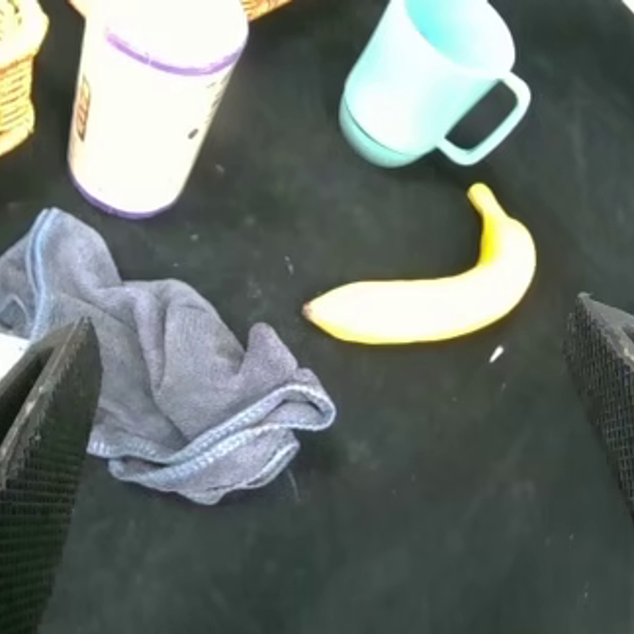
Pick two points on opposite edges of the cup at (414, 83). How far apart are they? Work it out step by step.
Actual span ≈ 10.4 cm
Edge pixels: (347, 83), (523, 83)
Span in pixels = 523 - 347 = 176 px
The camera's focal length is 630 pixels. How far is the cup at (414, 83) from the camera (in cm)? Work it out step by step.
Depth = focal length * actual span / span in pixels = 630 * 10.4 / 176 = 37.2 cm
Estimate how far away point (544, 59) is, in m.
0.559
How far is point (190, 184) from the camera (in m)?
0.360
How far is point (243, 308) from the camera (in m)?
0.342
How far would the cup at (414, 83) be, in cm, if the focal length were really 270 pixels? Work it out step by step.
Depth = focal length * actual span / span in pixels = 270 * 10.4 / 176 = 16.0 cm
